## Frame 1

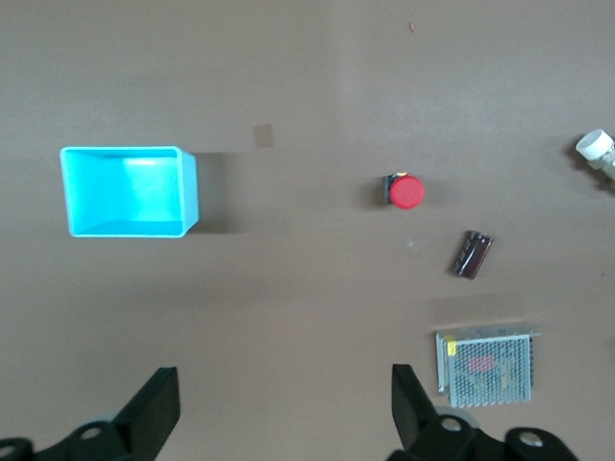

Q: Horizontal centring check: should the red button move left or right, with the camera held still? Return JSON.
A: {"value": "left"}
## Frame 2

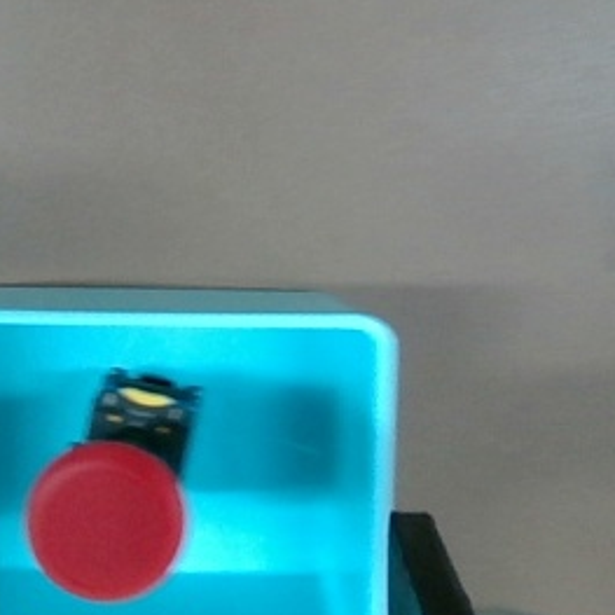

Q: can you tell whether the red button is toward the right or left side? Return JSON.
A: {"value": "left"}
